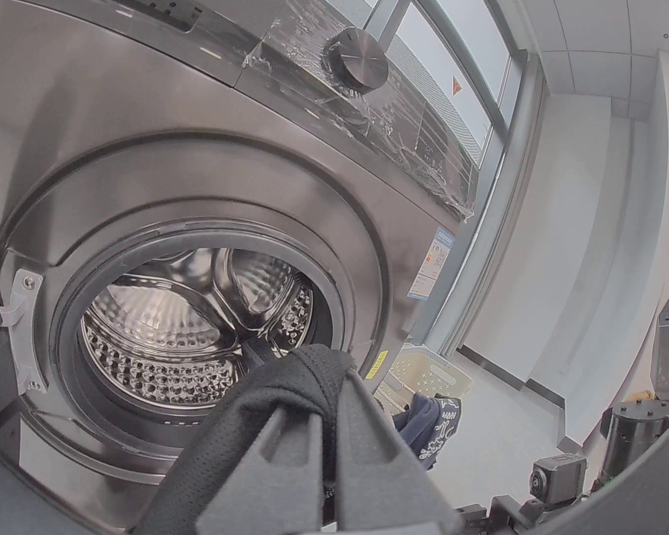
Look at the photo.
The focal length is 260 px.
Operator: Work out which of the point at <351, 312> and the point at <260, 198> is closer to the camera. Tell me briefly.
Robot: the point at <260, 198>
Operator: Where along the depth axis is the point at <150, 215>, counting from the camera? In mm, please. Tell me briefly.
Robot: 161 millimeters or so.
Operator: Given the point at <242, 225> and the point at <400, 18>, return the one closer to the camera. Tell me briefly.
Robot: Should be the point at <242, 225>.
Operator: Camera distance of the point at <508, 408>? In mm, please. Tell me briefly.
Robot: About 1466 millimeters.
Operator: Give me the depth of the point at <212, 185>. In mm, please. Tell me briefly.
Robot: That's 178 millimeters.
